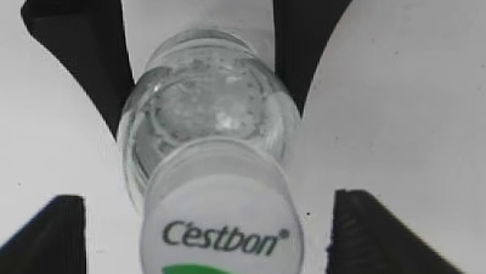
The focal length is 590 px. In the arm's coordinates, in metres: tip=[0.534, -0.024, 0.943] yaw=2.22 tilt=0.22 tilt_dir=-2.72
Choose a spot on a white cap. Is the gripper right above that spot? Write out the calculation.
White cap: pixel (219, 251)
Spot straight below the gripper: (212, 238)
Error right in the picture ≈ 0.001 m
Error up in the picture ≈ 0.002 m
Picture right, in the arm's axes = (cos(yaw), sin(yaw)) = (cos(2.22), sin(2.22)) = (-0.605, 0.797)
Picture up, in the arm's axes = (-sin(yaw), cos(yaw)) = (-0.797, -0.605)
Move = error right × picture right + error up × picture up = 0.001 × (-0.605, 0.797) + 0.002 × (-0.797, -0.605) = (-0.002, 0.000) m
Target = tip + move = (0.534, -0.024) + (-0.002, 0.000) = (0.532, -0.024) m
Length of the move = √((-0.002)² + 0.000²) = 0.002 m
Lined up (within 0.02 m)? 0.002 < 0.02, so yes
